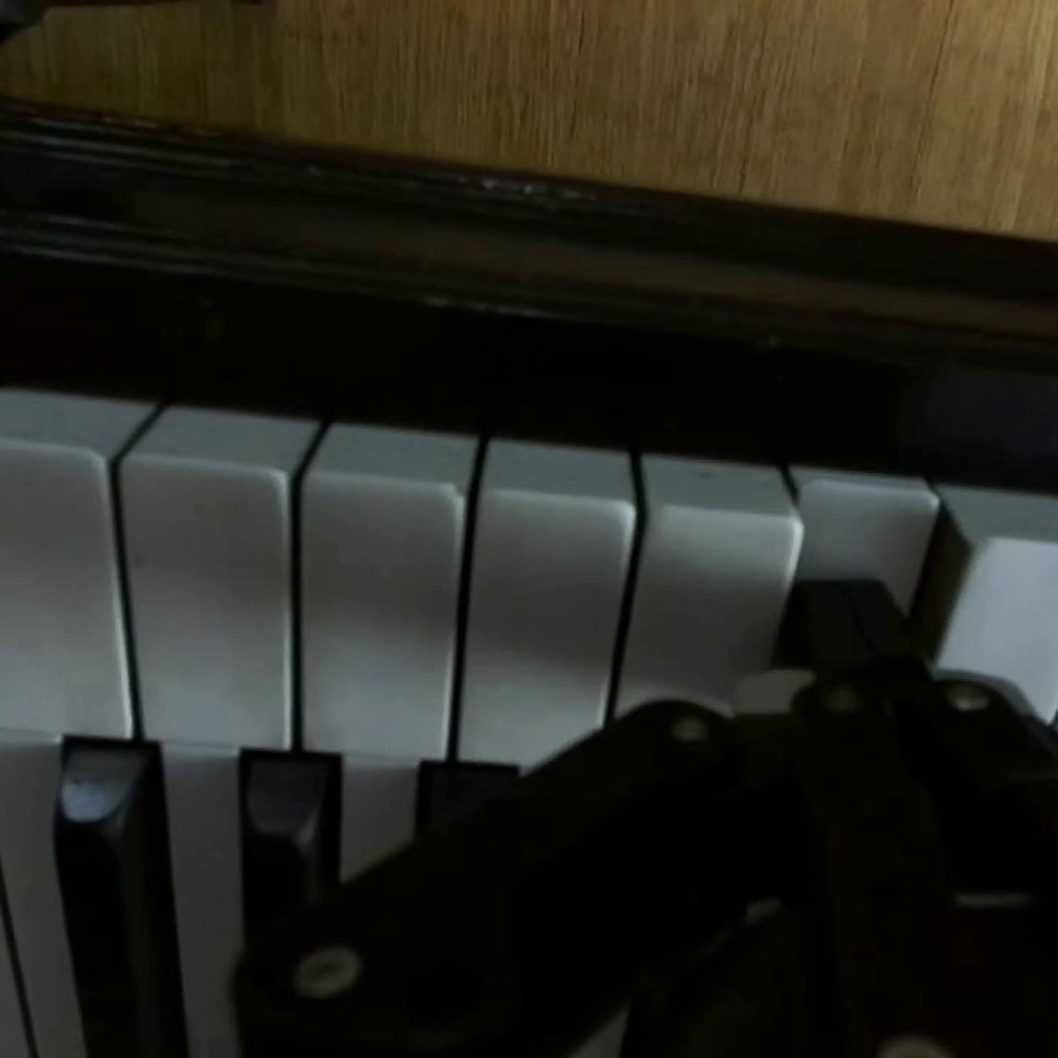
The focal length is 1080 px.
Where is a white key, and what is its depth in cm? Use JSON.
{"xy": [863, 531], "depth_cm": 15.7}
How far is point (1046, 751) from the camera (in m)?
0.12
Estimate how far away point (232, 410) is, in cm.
15.5
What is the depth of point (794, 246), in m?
0.19
